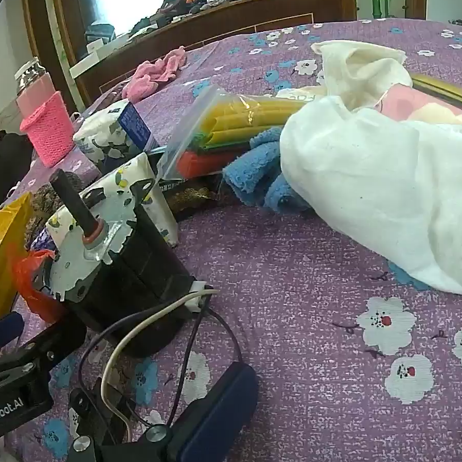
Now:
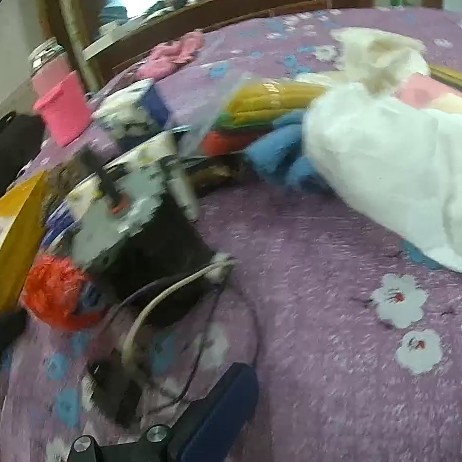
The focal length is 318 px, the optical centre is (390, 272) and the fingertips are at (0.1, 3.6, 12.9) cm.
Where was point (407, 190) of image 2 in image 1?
[390, 207]
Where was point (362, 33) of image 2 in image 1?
[342, 45]
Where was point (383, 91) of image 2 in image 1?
[364, 104]
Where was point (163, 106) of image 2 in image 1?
[144, 126]
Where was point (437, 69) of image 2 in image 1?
[419, 80]
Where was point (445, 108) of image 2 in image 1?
[427, 119]
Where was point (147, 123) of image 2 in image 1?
[126, 145]
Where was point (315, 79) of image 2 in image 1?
[296, 94]
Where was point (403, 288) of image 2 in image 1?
[390, 312]
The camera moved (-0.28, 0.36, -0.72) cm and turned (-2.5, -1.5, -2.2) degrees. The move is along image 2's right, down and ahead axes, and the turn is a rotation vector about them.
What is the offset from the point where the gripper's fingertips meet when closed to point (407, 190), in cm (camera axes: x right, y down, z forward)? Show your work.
Same point in image 1: (390, 207)
Lens distortion: small
With the camera's turn undone = (390, 207) rotated by (2.5, 1.5, 2.2) degrees = (401, 193)
Disparity in x = 401 - 407 = -6 px, too small to triangulate
Depth ≈ 11.6 cm
Right of the camera = (x - centre x) · depth / focal length = (407 - 390) · 11.6 / 318 = 0.6 cm
Down from the camera = (y - centre y) · depth / focal length = (190 - 272) · 11.6 / 318 = -3.0 cm
Offset = (right, down, depth) - fingertips = (0.6, -3.0, 11.6) - (0.1, 3.6, 12.9) = (0.5, -6.6, -1.3) cm
Between the fingers? no
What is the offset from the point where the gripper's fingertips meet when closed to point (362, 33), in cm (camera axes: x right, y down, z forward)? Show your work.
Same point in image 1: (342, 45)
Lens distortion: too large to triangulate
Depth ≈ 19.2 cm
Right of the camera ≈ -2.1 cm
Down from the camera ≈ -18.4 cm
Offset = (right, down, depth) - fingertips = (-2.1, -18.4, 19.2) - (0.1, 3.6, 12.9) = (-2.2, -22.0, 6.3) cm
Between the fingers? no
